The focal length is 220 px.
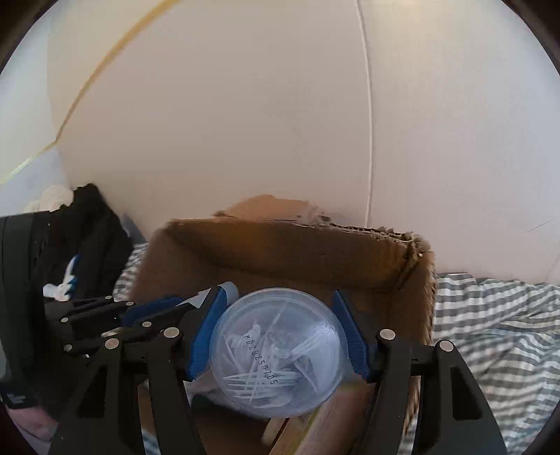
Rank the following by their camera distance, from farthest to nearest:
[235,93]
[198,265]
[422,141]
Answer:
1. [198,265]
2. [235,93]
3. [422,141]

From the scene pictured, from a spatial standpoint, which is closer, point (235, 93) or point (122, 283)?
point (235, 93)

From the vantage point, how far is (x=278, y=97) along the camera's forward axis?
18.1 cm

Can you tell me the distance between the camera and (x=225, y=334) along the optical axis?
8.5 centimetres

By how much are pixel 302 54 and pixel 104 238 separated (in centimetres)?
55.8

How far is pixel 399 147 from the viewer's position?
0.557 ft

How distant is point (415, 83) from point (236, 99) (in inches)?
7.13

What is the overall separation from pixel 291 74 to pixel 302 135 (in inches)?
2.55

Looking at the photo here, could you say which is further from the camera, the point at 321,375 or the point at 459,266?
the point at 459,266

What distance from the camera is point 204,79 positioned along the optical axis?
18.7cm

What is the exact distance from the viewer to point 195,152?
10.32 inches

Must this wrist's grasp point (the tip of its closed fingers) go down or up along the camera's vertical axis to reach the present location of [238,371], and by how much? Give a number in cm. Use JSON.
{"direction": "down", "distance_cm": 2.4}

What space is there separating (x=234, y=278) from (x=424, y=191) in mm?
261

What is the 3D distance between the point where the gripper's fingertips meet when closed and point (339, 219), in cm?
15.3

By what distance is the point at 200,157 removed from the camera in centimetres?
26.6

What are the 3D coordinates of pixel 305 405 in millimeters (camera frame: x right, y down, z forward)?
(12, 76, 71)

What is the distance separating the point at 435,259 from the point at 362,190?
0.14 metres

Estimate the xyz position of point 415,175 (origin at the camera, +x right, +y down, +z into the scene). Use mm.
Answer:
(140, -57, 180)

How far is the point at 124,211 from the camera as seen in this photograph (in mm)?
460

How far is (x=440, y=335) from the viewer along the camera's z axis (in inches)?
7.03

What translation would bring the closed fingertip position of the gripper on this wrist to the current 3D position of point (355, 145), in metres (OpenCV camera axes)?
(0.074, -0.122, 0.058)

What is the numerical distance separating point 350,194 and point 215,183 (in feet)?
0.60

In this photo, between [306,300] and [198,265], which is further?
[198,265]

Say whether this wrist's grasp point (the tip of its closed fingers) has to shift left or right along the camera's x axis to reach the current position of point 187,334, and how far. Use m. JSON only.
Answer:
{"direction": "left", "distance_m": 0.036}

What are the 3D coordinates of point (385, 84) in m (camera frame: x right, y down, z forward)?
(0.094, -0.129, 0.136)

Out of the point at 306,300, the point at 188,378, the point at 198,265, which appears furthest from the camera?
the point at 198,265

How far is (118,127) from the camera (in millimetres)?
274
